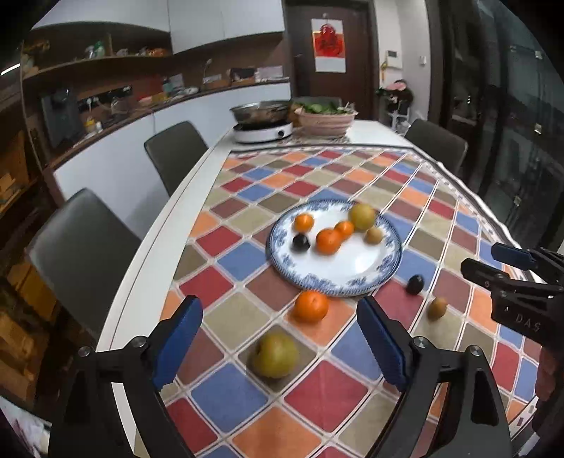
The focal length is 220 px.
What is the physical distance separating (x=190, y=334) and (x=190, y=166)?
91.2 cm

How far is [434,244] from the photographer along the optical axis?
321 mm

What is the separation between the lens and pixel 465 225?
347mm

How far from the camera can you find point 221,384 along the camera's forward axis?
0.199 meters

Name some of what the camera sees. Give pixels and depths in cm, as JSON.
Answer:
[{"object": "dark plum", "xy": [414, 284], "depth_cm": 25.1}, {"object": "brown kiwi", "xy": [437, 307], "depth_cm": 21.5}, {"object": "yellow-green pear", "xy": [275, 355], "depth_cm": 18.4}, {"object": "blue-and-white plate", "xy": [356, 271], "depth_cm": 29.7}, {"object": "steel pot", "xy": [262, 112], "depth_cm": 69.6}]

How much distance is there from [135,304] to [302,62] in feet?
8.086

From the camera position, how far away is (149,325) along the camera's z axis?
25.5 centimetres

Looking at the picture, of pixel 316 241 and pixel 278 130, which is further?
pixel 278 130

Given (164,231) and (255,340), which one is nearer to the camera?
(255,340)

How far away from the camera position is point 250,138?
0.754 meters

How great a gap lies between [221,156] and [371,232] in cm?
59.6

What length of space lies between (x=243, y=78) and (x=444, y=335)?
2199 mm

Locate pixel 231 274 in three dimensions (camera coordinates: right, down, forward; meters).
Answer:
(-0.073, 0.053, 0.319)

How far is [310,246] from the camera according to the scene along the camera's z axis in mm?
332

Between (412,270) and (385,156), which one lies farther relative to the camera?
(385,156)

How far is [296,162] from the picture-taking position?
604mm

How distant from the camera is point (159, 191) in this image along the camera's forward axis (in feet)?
3.838

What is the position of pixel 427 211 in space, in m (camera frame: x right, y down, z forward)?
(0.325, -0.062, 0.393)
